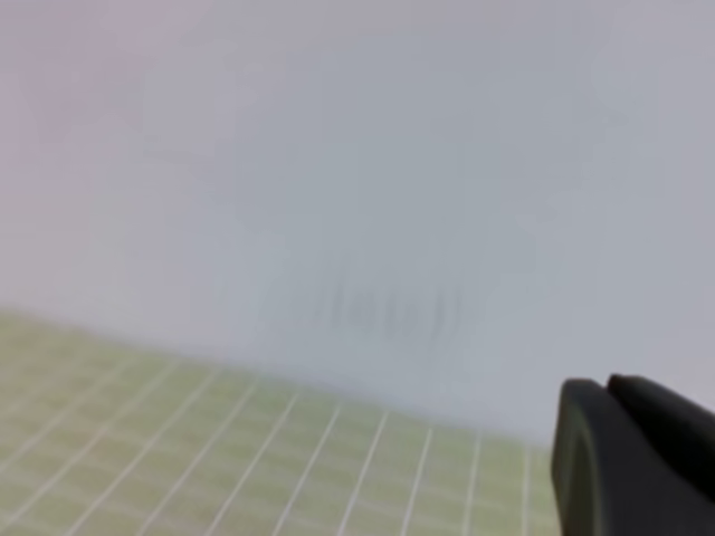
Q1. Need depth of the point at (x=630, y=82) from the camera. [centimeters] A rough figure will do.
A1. Somewhere near 53 centimeters.

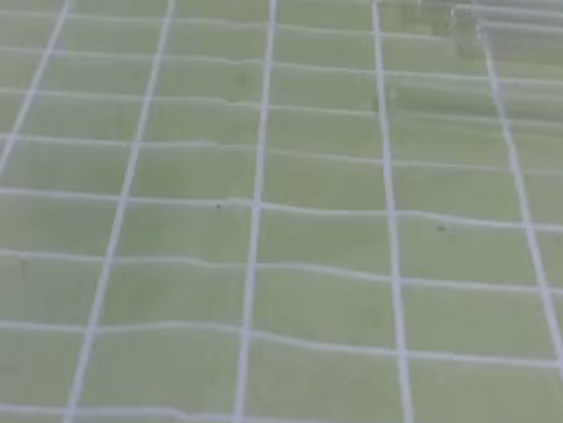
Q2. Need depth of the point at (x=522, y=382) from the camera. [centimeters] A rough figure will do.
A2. Somewhere near 39 centimeters.

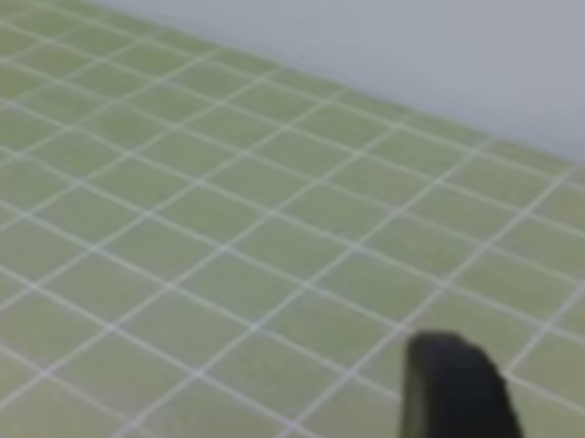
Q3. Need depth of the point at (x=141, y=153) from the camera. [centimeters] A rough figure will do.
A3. Somewhere near 63 centimeters.

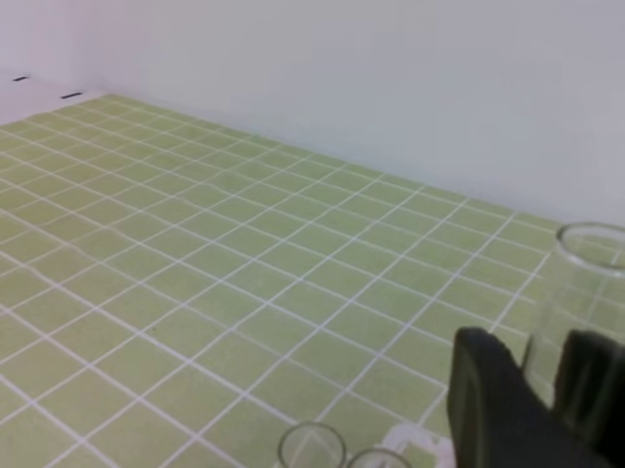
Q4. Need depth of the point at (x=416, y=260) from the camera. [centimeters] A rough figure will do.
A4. Somewhere near 49 centimeters.

